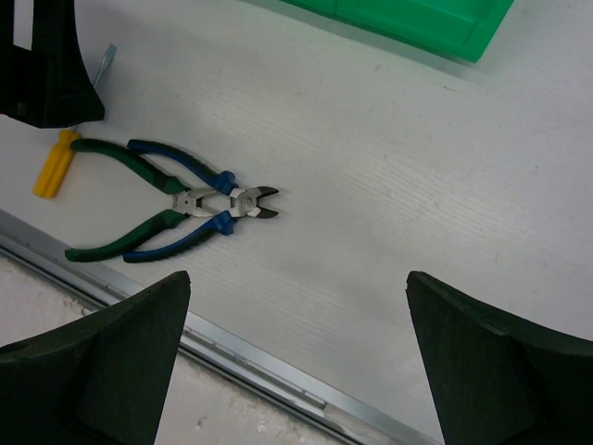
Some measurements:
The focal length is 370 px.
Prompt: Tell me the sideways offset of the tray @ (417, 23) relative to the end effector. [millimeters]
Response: 92 millimeters right

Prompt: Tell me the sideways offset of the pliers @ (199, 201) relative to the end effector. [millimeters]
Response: 86 millimeters left

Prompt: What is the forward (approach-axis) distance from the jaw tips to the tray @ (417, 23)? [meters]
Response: 0.215 meters

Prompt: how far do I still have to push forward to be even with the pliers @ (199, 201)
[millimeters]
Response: 148 millimeters

